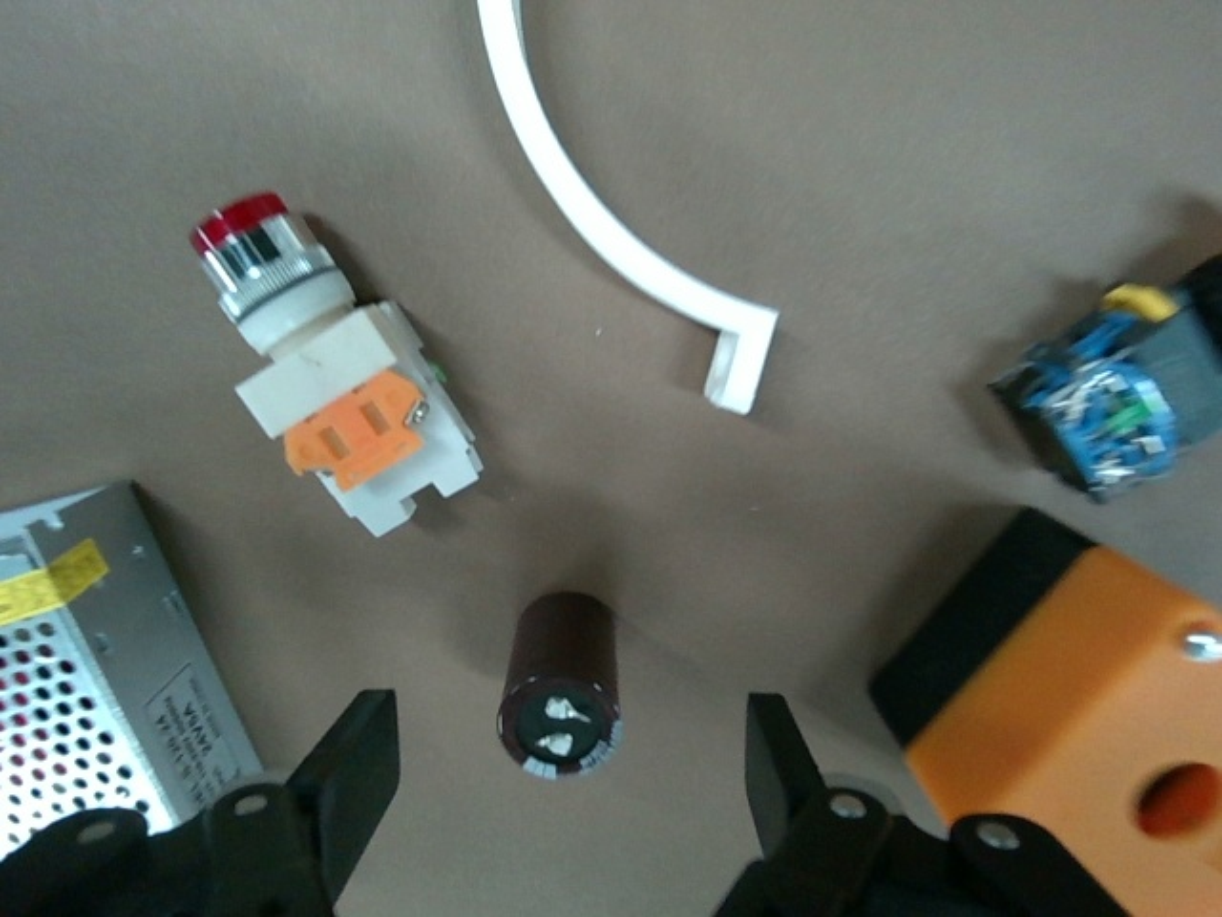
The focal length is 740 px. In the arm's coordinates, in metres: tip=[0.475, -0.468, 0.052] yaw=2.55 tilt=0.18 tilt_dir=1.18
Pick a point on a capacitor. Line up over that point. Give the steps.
Capacitor: pixel (558, 684)
Where the gripper would land: (571, 718)
Gap right in the image: about -0.003 m
Gap up in the image: about 0.009 m
Image right, in the arm's axes = (cos(yaw), sin(yaw)) = (cos(2.55), sin(2.55)) = (-0.830, 0.558)
Image up, in the arm's axes = (-sin(yaw), cos(yaw)) = (-0.558, -0.830)
Move = gap right * image right + gap up * image up = -0.003 * (-0.830, 0.558) + 0.009 * (-0.558, -0.830) = (-0.003, -0.009) m
Target = tip + move = (0.475, -0.468) + (-0.003, -0.009) = (0.472, -0.477) m
Distance to move = sqrt((-0.003)^2 + (-0.009)^2) = 0.009 m
Already lined up (within 0.02 m)? 0.009 < 0.02, so yes
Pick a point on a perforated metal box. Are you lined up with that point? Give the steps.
Perforated metal box: pixel (105, 652)
Where the gripper would land: (571, 718)
Gap right in the image: about -0.114 m
Gap up in the image: about 0.014 m
Image right, in the arm's axes = (cos(yaw), sin(yaw)) = (cos(2.55), sin(2.55)) = (-0.830, 0.558)
Image up, in the arm's axes = (-sin(yaw), cos(yaw)) = (-0.558, -0.830)
Move = gap right * image right + gap up * image up = -0.114 * (-0.830, 0.558) + 0.014 * (-0.558, -0.830) = (0.087, -0.075) m
Target = tip + move = (0.475, -0.468) + (0.087, -0.075) = (0.562, -0.543) m
Distance to move = sqrt(0.087^2 + (-0.075)^2) = 0.115 m
Lined up (within 0.02 m)? 0.115 >= 0.02, so no
